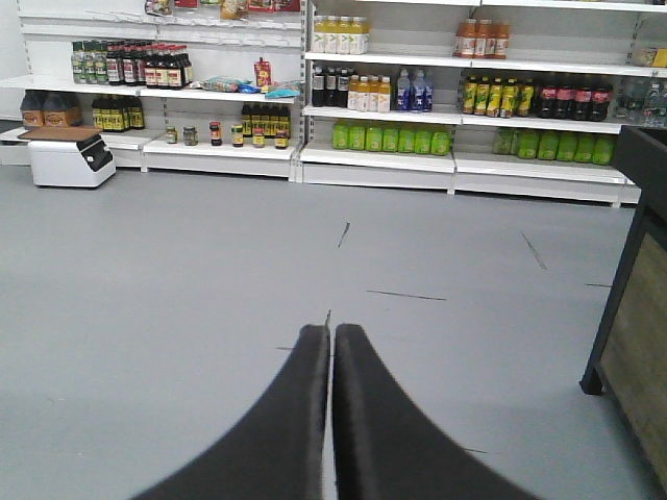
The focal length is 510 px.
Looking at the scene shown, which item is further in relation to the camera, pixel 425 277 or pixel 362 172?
pixel 362 172

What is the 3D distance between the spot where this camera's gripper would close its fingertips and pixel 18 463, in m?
1.40

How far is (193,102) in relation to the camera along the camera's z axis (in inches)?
132.75

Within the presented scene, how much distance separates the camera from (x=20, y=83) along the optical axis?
3198mm

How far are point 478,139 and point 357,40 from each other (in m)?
1.00

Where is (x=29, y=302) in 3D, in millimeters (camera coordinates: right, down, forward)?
(-1049, 235, 1820)

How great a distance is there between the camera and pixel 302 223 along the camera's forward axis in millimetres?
2534

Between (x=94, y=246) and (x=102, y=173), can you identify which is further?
(x=102, y=173)

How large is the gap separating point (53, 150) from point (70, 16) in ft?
3.48

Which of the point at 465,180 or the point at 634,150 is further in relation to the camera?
the point at 465,180

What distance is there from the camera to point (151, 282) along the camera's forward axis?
1969 millimetres

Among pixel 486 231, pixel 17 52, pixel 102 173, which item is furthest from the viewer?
pixel 17 52

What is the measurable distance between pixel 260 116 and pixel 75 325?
6.207 ft

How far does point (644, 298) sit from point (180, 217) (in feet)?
6.60

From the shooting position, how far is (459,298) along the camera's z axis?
194.4 cm

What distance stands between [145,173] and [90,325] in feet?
5.34

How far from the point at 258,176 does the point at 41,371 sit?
73.21 inches

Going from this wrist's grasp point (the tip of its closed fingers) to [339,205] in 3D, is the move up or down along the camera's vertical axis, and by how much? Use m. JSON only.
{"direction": "up", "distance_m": 0.189}

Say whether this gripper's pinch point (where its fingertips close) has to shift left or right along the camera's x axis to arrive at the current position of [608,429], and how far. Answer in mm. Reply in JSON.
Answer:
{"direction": "right", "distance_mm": 731}

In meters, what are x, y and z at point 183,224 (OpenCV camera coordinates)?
(-0.704, -0.052, 2.484)

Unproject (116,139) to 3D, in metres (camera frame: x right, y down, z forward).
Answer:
(-1.334, -0.601, 3.238)

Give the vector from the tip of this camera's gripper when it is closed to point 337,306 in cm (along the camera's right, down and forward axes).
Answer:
(2.4, 23.0, 174.3)

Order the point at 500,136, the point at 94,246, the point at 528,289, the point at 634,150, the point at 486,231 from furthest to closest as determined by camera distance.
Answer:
1. the point at 500,136
2. the point at 486,231
3. the point at 94,246
4. the point at 528,289
5. the point at 634,150

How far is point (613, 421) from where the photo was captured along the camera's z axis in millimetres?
1395

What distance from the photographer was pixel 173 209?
264.2 centimetres

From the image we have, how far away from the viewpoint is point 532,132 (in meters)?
3.03

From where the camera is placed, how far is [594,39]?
2956 millimetres
